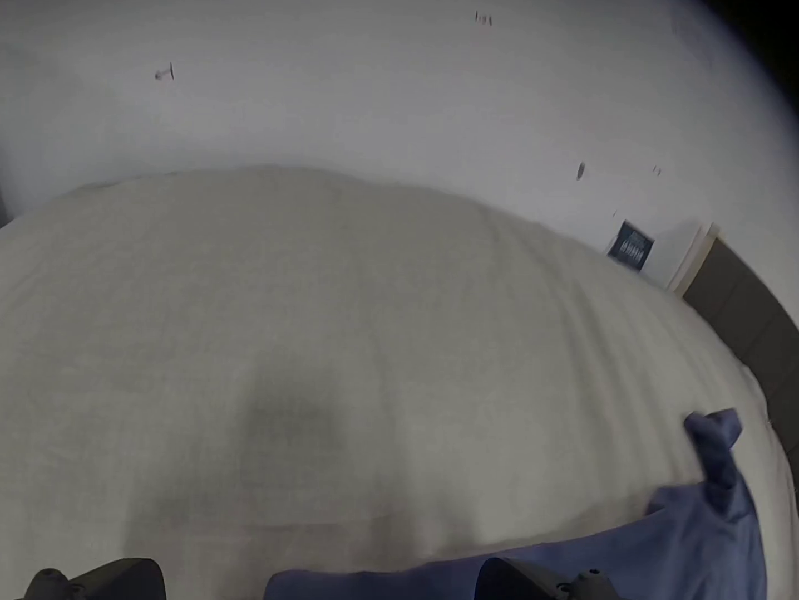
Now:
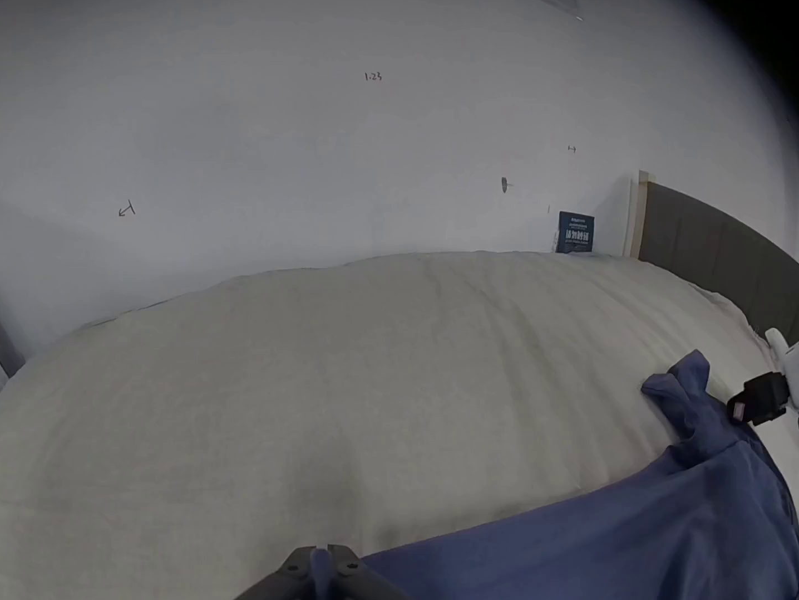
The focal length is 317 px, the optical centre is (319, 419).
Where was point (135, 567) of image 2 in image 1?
[50, 473]
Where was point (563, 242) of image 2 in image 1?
[617, 250]
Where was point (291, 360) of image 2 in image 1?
[319, 249]
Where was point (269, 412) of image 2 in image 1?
[280, 299]
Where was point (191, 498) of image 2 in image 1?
[146, 388]
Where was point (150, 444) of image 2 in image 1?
[114, 310]
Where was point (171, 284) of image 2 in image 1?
[192, 160]
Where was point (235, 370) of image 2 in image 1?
[245, 245]
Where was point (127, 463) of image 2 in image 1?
[79, 331]
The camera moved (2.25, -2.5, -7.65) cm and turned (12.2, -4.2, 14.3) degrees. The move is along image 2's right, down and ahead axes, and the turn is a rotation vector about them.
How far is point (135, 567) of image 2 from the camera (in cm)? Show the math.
Same point in image 1: (50, 473)
Lens distortion: too large to triangulate
Estimated depth: about 20.2 cm
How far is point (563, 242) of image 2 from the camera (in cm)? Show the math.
Same point in image 1: (617, 250)
Lens distortion: too large to triangulate
Estimated depth: about 69.5 cm
